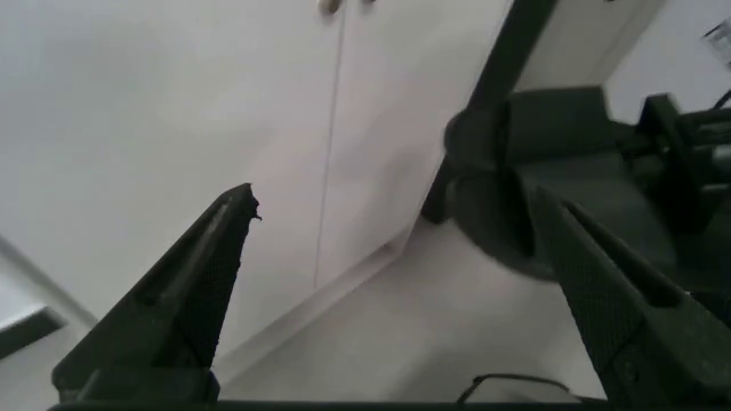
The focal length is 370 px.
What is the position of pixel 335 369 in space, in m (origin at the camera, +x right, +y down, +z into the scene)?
(-0.050, 0.295, 0.690)

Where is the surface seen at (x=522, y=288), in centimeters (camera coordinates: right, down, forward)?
(37.1, 18.1, 85.9)

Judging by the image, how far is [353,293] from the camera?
0.832 metres

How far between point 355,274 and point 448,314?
8.74 inches

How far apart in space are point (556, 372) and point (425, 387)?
296mm

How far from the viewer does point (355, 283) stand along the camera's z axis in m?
0.854

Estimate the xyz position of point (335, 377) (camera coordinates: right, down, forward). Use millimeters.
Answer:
(-50, 306, 683)

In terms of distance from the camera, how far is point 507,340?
0.768m

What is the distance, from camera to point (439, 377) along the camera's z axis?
27.84 inches

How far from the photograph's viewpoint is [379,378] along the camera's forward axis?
696 mm

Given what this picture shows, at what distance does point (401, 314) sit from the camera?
0.779 meters

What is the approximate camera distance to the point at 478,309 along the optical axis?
0.809 metres

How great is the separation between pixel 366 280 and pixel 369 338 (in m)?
0.158

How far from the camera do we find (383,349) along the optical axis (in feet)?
2.396

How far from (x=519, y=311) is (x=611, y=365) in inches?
31.80

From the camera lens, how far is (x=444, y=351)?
2.434ft
